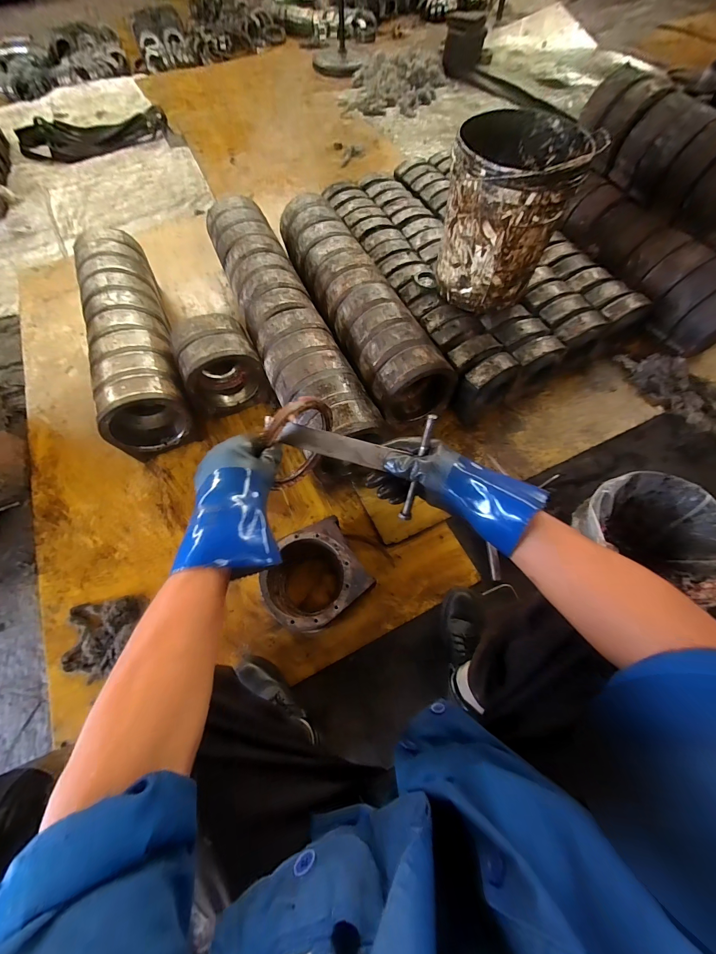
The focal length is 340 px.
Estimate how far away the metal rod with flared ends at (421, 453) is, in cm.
45.4
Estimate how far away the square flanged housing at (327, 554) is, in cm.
86.5
